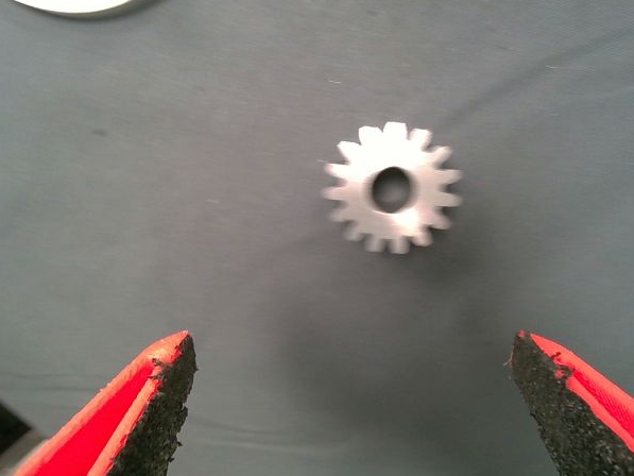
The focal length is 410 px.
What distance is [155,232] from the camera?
0.172 metres

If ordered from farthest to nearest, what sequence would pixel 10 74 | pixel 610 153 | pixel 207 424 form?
pixel 207 424 → pixel 10 74 → pixel 610 153

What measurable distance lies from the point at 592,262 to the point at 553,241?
0.017 m

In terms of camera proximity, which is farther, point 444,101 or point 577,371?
point 444,101

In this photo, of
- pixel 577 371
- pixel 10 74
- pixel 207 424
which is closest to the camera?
pixel 577 371

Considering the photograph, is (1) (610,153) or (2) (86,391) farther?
(2) (86,391)

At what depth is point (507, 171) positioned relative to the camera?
149mm

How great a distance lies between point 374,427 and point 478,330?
0.208 feet

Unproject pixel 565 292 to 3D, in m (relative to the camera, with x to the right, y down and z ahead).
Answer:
(0.095, 0.021, 0.155)

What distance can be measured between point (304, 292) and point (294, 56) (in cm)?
9.0

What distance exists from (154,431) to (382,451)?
139mm

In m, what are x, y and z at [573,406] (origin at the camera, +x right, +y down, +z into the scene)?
(0.047, 0.031, 0.072)

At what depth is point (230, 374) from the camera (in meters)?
0.183

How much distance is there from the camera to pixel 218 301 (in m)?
0.176

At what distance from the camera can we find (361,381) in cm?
17.5

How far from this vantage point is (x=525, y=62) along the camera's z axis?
0.140 m

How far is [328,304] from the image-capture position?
17.0cm

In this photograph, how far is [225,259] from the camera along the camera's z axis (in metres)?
0.171

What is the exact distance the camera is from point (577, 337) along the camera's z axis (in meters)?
0.158

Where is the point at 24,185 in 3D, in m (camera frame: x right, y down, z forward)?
(-0.125, -0.022, 0.174)

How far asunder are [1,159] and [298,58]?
5.23 inches

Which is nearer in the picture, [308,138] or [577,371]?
[577,371]

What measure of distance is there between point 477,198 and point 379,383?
8.7cm
